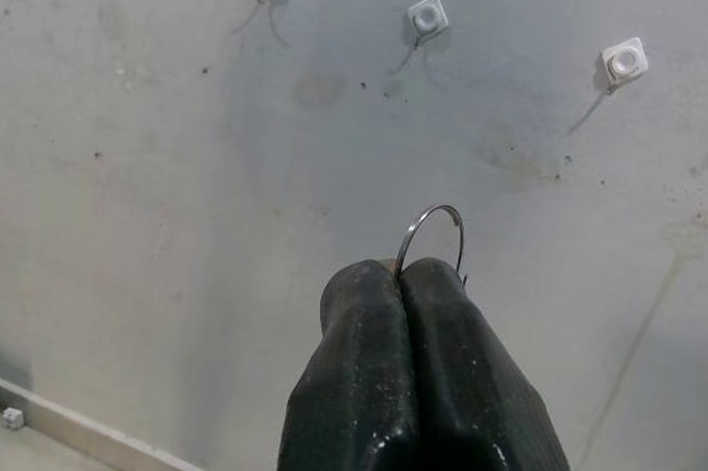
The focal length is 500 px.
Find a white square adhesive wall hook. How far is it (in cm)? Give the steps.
Position in the image: (427, 16)
Edges: (419, 1), (435, 34)
Size in pixels = sqrt((435 - 419)**2 + (34 - 1)**2) = 37 px
Actual size ~ 4.6 cm
Distance from the camera = focal length * actual size / size in pixels = 500 * 4.6 / 37 = 62.2 cm
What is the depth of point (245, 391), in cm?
89.1
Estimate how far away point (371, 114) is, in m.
0.700
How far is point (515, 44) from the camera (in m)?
0.626
